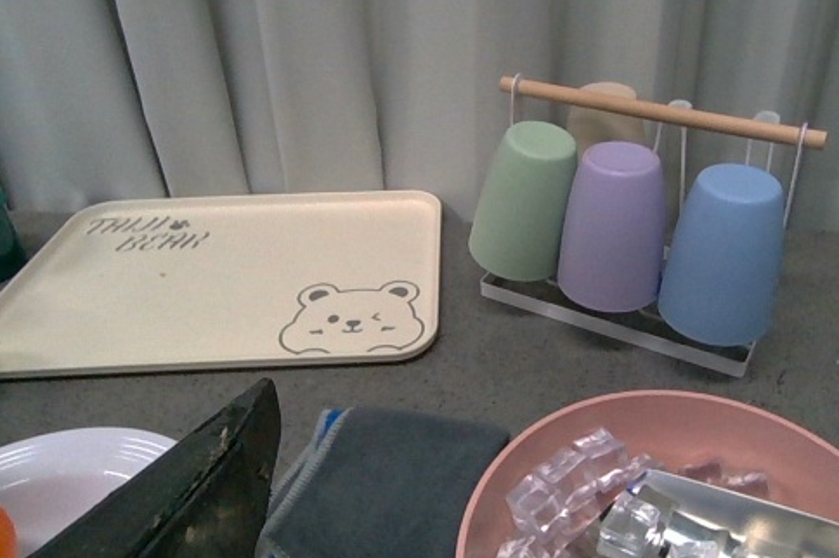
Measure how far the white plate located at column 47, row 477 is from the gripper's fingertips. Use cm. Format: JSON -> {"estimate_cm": 43.1}
